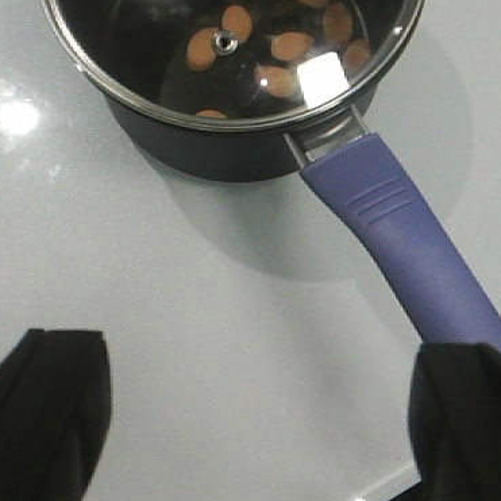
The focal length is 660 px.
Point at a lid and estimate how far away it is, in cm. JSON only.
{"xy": [201, 27], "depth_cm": 38.0}
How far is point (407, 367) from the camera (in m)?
0.337
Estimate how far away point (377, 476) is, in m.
0.324
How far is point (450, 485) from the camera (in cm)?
9.0
